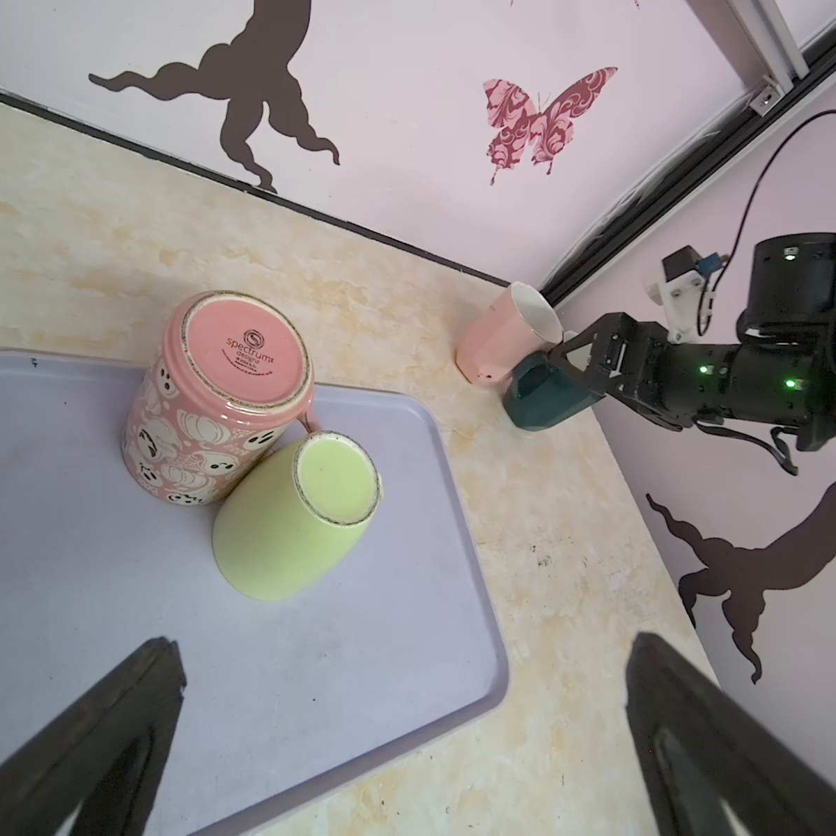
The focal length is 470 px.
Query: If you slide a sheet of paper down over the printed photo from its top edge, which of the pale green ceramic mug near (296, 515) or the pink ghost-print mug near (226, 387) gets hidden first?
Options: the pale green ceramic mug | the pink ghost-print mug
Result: the pink ghost-print mug
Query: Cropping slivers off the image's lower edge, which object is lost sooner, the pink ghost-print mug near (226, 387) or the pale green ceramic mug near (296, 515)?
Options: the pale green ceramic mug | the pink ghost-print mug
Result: the pale green ceramic mug
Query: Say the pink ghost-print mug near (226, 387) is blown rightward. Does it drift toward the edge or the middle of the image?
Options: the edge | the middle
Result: the middle
